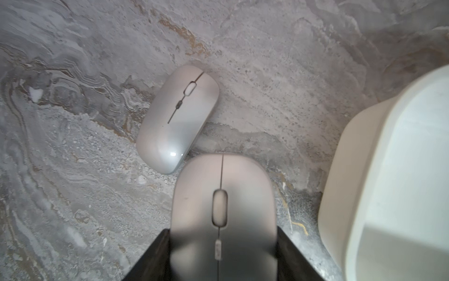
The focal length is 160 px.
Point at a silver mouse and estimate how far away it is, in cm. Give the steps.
Pixel: (183, 104)
Endpoints: (147, 164), (203, 71)
Span in pixels = √((203 − 147)² + (164 − 71)²) = 109 px
Physical span ≈ 10.4 cm
Depth = focal length × physical span ÷ span in pixels = 160 × 10.4 ÷ 109 = 15.3 cm
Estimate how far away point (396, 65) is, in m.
0.147
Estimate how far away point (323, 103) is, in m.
0.155
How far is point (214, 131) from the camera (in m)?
0.170
